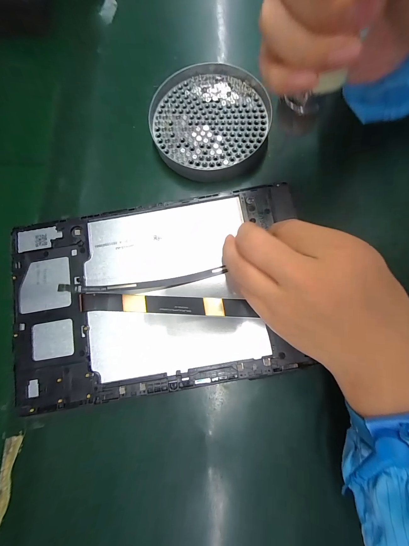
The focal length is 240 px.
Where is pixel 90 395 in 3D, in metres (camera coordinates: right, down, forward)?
(-0.084, 0.090, 0.179)

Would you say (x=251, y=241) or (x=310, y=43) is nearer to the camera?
(x=310, y=43)

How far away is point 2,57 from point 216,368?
401 mm

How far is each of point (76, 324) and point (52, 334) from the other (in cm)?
2.0

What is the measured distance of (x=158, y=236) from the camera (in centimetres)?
20.4

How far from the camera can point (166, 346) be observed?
192 mm

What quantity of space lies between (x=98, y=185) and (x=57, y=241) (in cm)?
7.5

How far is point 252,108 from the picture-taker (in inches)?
9.36

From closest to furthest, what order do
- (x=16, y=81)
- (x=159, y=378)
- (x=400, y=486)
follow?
(x=400, y=486) → (x=159, y=378) → (x=16, y=81)

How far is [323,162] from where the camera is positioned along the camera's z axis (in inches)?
9.50

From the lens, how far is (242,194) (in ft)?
0.671

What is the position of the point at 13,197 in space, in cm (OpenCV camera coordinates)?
(-20.4, -8.0, 26.0)

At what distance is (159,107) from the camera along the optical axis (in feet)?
0.802

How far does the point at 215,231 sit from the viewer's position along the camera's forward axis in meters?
0.204

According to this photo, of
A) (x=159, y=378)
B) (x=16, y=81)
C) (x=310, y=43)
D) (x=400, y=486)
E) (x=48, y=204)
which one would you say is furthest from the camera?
(x=16, y=81)

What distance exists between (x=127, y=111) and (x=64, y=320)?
22.1 centimetres

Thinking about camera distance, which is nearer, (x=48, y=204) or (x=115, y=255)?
(x=115, y=255)

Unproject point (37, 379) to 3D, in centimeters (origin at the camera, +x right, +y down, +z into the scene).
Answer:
(-12.6, 8.0, 18.4)

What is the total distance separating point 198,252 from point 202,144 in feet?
0.365

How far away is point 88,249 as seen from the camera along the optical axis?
0.666 ft

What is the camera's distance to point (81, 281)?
0.197m

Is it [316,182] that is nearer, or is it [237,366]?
[237,366]

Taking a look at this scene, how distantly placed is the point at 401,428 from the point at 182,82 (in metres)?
0.321
